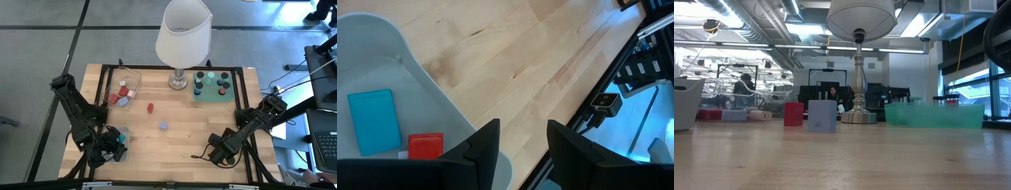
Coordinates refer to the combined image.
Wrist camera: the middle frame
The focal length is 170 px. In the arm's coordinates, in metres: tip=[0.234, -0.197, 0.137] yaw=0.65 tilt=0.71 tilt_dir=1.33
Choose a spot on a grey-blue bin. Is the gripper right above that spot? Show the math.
Grey-blue bin: at (429, 82)
Where the gripper would land: (465, 118)
Gap right in the picture ≈ -0.041 m
Gap up in the picture ≈ 0.039 m
Picture right, in the arm's axes = (cos(yaw), sin(yaw)) = (cos(0.65), sin(0.65)) = (0.796, 0.605)
Picture up, in the arm's axes = (-sin(yaw), cos(yaw)) = (-0.605, 0.796)
Move = gap right · picture right + gap up · picture up = -0.041 · (0.796, 0.605) + 0.039 · (-0.605, 0.796) = (-0.056, 0.006) m
Goal = tip + move = (0.234, -0.197) + (-0.056, 0.006) = (0.178, -0.191) m
Distance to move = √((-0.056)² + 0.006²) = 0.056 m
Lined up (within 0.02 m)? 0.056 ≥ 0.02, so no
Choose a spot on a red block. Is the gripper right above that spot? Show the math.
Red block: at (425, 146)
Where the gripper would land: (465, 118)
Gap right in the picture ≈ -0.040 m
Gap up in the picture ≈ -0.028 m
Picture right, in the arm's axes = (cos(yaw), sin(yaw)) = (cos(0.65), sin(0.65)) = (0.796, 0.605)
Picture up, in the arm's axes = (-sin(yaw), cos(yaw)) = (-0.605, 0.796)
Move = gap right · picture right + gap up · picture up = -0.040 · (0.796, 0.605) + (-0.028) · (-0.605, 0.796) = (-0.015, -0.046) m
Goal = tip + move = (0.234, -0.197) + (-0.015, -0.046) = (0.219, -0.243) m
Distance to move = √((-0.015)² + (-0.046)²) = 0.048 m
Lined up (within 0.02 m)? 0.048 ≥ 0.02, so no
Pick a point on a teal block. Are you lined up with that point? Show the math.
Teal block: at (371, 121)
Where the gripper would land: (465, 118)
Gap right in the picture ≈ -0.089 m
Gap up in the picture ≈ -0.001 m
Picture right, in the arm's axes = (cos(yaw), sin(yaw)) = (cos(0.65), sin(0.65)) = (0.796, 0.605)
Picture up, in the arm's axes = (-sin(yaw), cos(yaw)) = (-0.605, 0.796)
Move = gap right · picture right + gap up · picture up = -0.089 · (0.796, 0.605) + (-0.001) · (-0.605, 0.796) = (-0.070, -0.055) m
Goal = tip + move = (0.234, -0.197) + (-0.070, -0.055) = (0.164, -0.252) m
Distance to move = √((-0.070)² + (-0.055)²) = 0.089 m
Lined up (within 0.02 m)? 0.089 ≥ 0.02, so no
